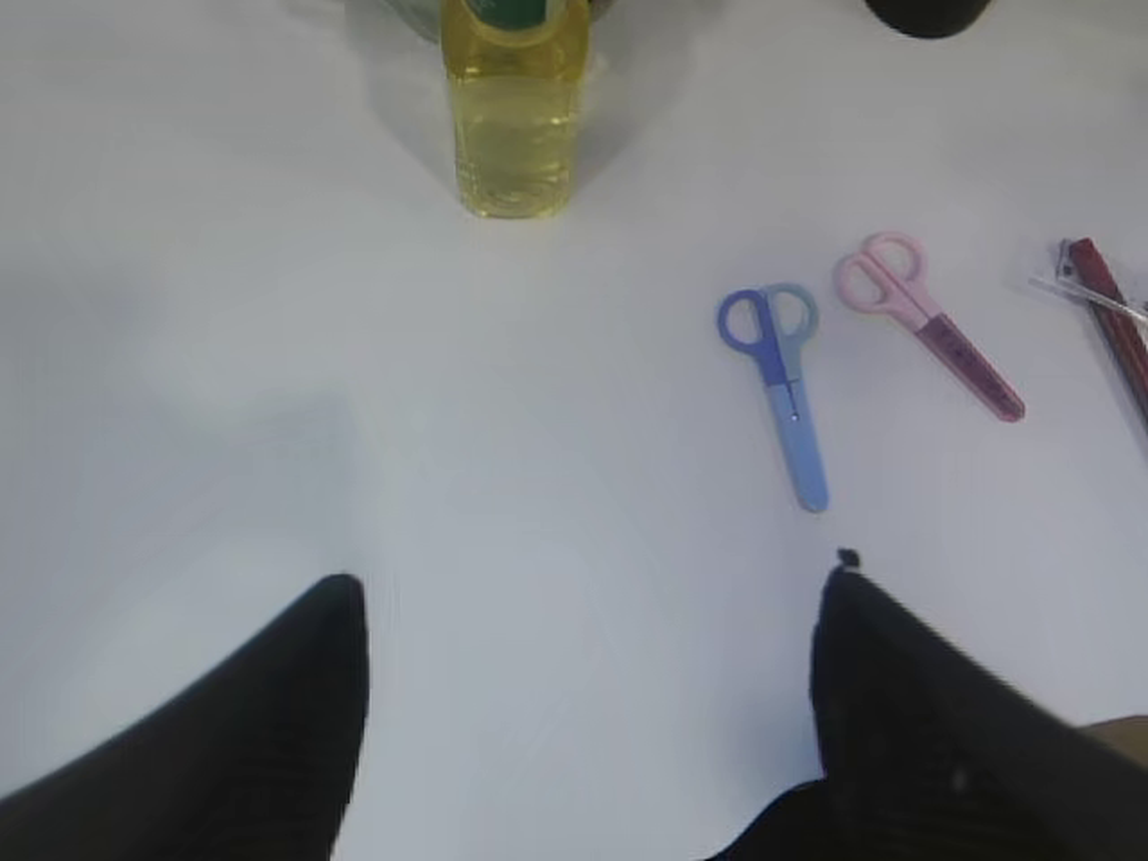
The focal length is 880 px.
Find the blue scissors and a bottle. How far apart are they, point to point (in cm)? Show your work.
Blue scissors: pixel (775, 350), depth ~ 46.3 cm
Bottle: pixel (512, 52), depth ~ 34.8 cm
Difference across the image ~ 17.0 cm
Depth difference = 46.3 - 34.8 = 11.5 cm
Distance = sqrt(difference across the image**2 + depth difference**2) = sqrt(17.0**2 + 11.5**2) = 20.5 cm
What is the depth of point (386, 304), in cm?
46.1
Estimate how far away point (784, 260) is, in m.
0.482
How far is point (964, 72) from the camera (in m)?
0.521
